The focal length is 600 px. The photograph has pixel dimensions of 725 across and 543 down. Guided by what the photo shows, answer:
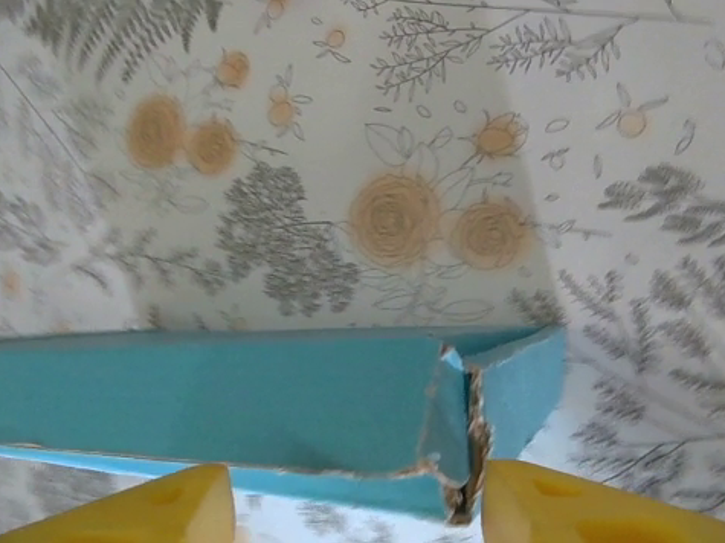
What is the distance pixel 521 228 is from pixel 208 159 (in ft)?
0.52

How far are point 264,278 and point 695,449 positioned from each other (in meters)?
0.19

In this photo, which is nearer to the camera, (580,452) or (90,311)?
(580,452)

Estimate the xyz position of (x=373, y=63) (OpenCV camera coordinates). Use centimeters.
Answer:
(0.5, -9.2, 26.1)

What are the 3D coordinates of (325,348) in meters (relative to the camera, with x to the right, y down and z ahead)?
(-0.007, 0.014, 0.111)

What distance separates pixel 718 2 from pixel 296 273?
0.631 feet

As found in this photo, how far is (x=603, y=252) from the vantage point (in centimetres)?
21.8

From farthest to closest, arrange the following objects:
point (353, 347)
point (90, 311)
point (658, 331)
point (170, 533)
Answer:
point (90, 311)
point (658, 331)
point (353, 347)
point (170, 533)

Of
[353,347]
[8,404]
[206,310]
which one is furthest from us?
[206,310]

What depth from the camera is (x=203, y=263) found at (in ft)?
0.97

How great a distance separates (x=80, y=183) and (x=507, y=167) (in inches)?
9.55

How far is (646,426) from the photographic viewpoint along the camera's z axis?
21.0 centimetres

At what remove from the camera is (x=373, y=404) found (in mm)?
99

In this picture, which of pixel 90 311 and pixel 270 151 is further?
pixel 90 311

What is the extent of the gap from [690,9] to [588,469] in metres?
0.17

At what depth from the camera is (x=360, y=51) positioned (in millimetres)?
264

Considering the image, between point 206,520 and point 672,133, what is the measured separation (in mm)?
201

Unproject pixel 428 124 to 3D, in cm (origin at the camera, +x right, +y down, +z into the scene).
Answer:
(2.7, -6.1, 24.9)

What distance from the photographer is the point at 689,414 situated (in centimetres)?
20.5

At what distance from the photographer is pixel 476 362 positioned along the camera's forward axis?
0.368ft

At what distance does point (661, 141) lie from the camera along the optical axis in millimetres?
211

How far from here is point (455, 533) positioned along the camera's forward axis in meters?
0.24

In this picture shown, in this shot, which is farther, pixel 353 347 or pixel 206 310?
pixel 206 310
